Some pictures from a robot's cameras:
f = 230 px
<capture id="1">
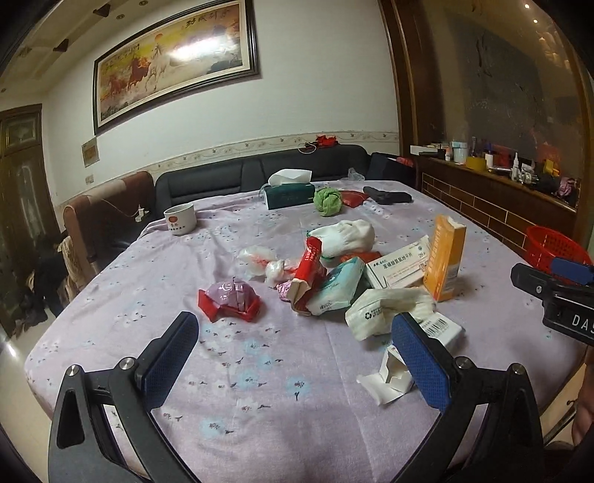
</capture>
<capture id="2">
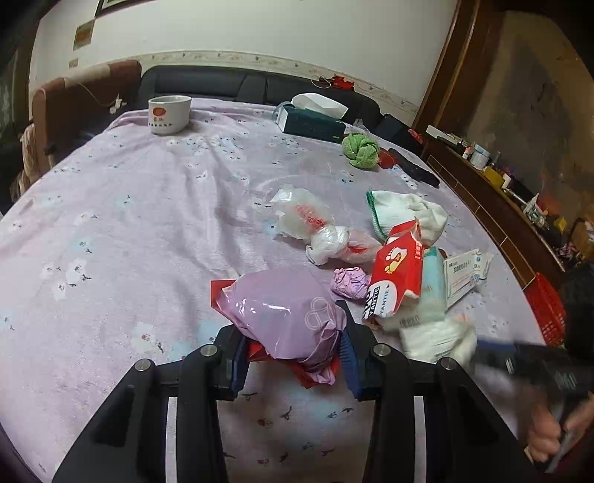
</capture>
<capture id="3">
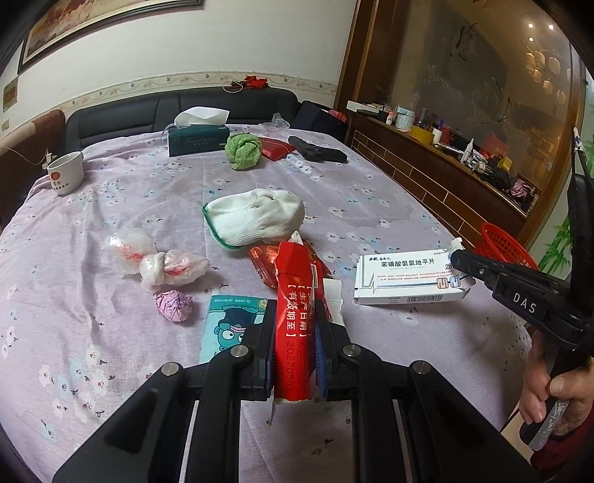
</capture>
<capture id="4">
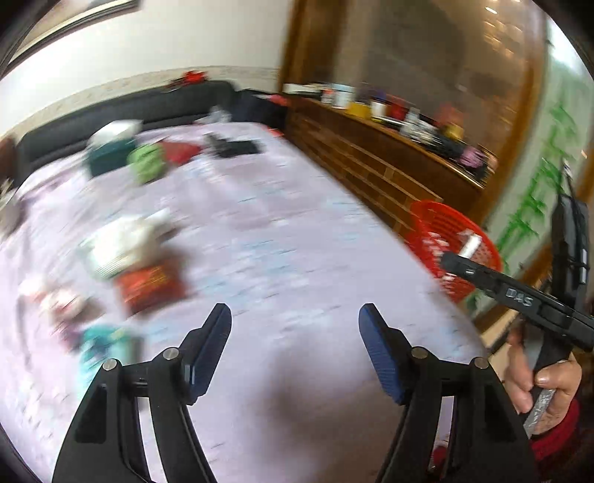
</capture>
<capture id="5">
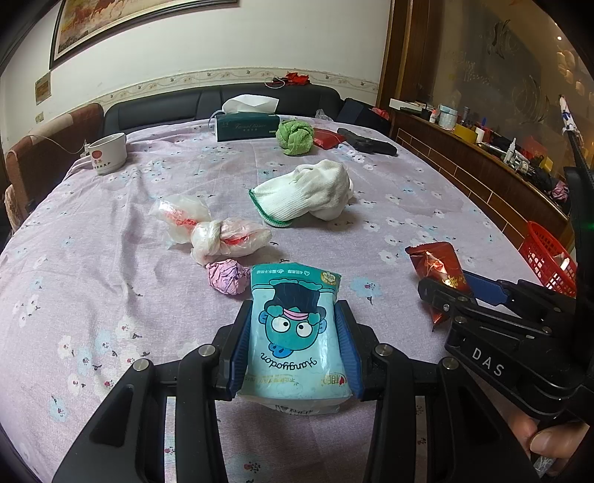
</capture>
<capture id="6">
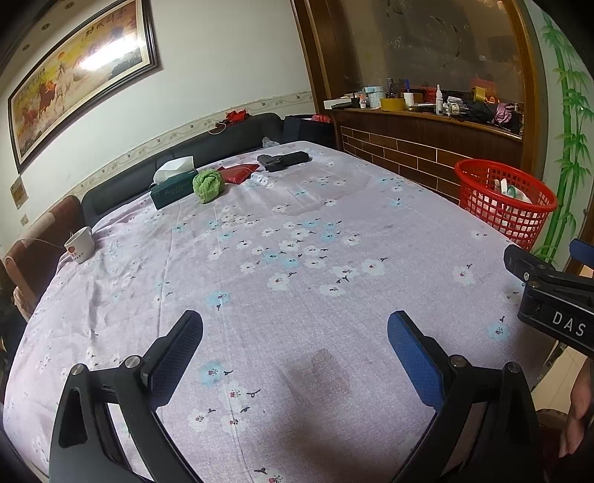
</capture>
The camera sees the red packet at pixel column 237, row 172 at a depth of 54.5 cm.
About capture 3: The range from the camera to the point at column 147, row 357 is 13.4 cm.
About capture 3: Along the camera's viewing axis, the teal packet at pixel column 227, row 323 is 15.4 cm out.
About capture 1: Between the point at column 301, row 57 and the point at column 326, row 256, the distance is 195.5 cm.
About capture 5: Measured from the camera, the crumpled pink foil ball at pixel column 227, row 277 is 15.2 cm away.
